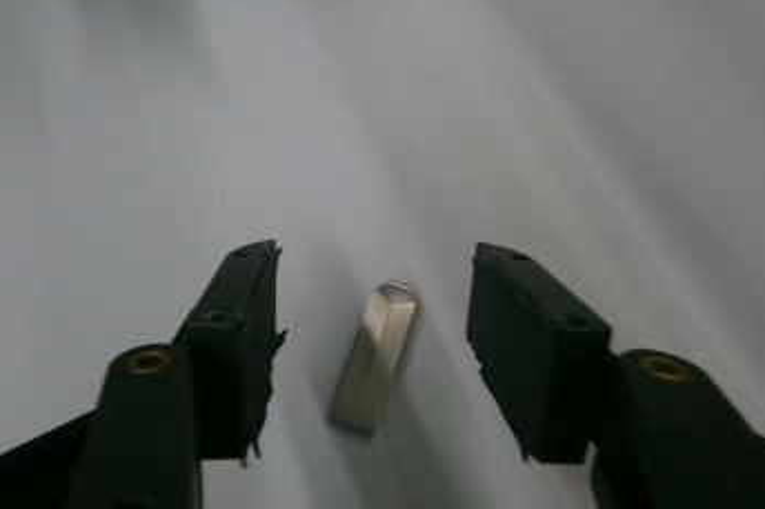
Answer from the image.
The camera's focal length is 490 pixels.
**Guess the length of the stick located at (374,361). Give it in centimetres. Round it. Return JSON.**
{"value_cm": 4}

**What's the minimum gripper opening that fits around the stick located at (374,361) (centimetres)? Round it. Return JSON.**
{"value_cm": 1}

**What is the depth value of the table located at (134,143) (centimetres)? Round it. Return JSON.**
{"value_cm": 16}

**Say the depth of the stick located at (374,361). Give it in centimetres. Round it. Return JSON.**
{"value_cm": 12}

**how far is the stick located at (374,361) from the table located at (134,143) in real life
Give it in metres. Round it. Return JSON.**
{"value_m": 0.10}

